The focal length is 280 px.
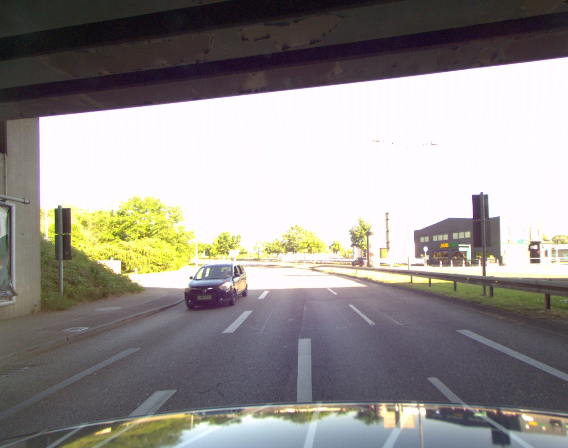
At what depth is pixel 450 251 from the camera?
4552cm

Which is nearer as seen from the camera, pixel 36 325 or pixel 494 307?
pixel 494 307

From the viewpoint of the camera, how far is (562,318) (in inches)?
209

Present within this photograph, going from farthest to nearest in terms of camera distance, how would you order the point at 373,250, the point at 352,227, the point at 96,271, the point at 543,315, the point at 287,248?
the point at 287,248, the point at 352,227, the point at 373,250, the point at 96,271, the point at 543,315

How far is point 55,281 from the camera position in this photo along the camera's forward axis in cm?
1178

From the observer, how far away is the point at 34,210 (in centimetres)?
952

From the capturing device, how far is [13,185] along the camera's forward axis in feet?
29.7

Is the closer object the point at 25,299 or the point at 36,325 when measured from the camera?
the point at 36,325

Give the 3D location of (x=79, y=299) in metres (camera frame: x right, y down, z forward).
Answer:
(-7.39, 2.86, 11.19)

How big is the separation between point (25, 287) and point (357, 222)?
5086 centimetres

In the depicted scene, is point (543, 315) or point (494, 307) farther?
point (494, 307)

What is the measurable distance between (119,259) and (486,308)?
48.3 m

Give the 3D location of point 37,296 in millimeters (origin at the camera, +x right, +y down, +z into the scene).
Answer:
(-7209, 2247, 9246)

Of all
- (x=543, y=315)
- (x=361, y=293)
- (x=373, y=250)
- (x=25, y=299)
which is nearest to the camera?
(x=543, y=315)

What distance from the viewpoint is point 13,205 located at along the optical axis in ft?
27.1

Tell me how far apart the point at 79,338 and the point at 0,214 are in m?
4.21

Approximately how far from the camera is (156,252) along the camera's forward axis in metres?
46.3

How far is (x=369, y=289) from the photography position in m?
14.1

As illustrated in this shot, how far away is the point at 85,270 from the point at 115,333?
345 inches

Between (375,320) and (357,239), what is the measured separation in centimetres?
4928

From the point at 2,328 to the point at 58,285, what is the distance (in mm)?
4038

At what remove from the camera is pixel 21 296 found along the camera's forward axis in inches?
347

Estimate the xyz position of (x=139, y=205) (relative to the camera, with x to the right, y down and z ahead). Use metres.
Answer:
(-27.20, -3.10, 59.97)
